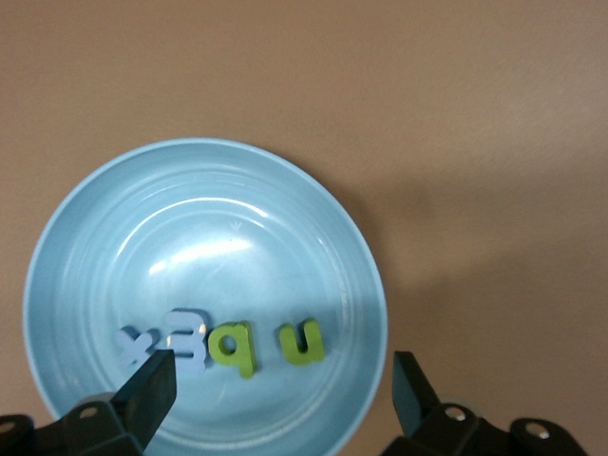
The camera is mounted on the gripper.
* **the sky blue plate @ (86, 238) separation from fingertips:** 141mm
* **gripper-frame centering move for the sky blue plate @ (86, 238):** 118mm left / 54mm up
